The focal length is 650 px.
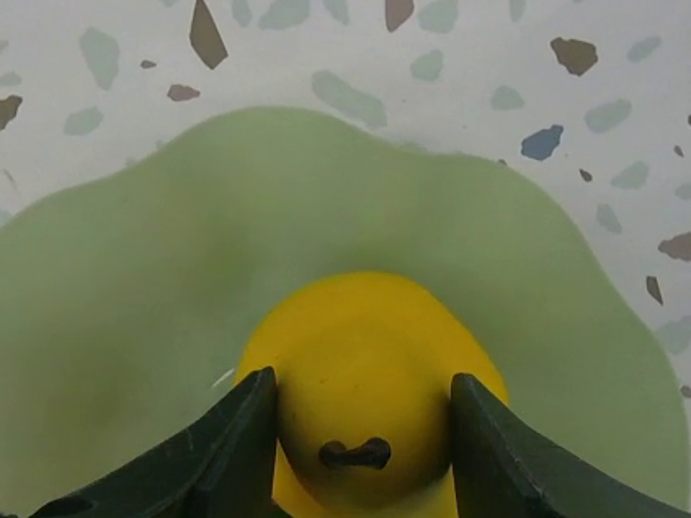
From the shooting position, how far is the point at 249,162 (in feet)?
0.605

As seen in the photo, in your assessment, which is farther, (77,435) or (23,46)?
(23,46)

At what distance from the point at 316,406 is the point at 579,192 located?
6.51 inches

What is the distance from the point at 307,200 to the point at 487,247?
0.055 meters

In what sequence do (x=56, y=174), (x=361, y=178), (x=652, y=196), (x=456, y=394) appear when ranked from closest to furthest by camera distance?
(x=456, y=394), (x=361, y=178), (x=56, y=174), (x=652, y=196)

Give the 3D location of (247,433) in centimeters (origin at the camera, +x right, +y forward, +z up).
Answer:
(-1.6, 10.7, -2.9)

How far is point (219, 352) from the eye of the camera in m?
0.224

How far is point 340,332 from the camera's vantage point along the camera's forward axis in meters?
0.147

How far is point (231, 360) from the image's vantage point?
0.225 meters

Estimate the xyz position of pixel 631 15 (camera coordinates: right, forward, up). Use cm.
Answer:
(11.6, 26.4, 9.9)

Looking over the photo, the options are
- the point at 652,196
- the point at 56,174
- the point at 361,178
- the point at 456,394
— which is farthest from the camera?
the point at 652,196

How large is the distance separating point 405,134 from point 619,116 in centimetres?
8.9

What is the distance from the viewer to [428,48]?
25.2 cm

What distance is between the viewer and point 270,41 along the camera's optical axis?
0.245m

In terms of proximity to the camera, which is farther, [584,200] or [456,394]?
[584,200]

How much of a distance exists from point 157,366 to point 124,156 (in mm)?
77

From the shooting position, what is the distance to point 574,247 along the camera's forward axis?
0.601ft

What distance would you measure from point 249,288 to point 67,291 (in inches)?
2.23

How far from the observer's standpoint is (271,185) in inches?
7.45

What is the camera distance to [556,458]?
0.091m

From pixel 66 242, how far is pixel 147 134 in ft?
0.243

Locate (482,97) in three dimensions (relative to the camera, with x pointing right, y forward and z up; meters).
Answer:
(0.053, 0.253, 0.062)

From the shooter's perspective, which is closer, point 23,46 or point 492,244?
point 492,244
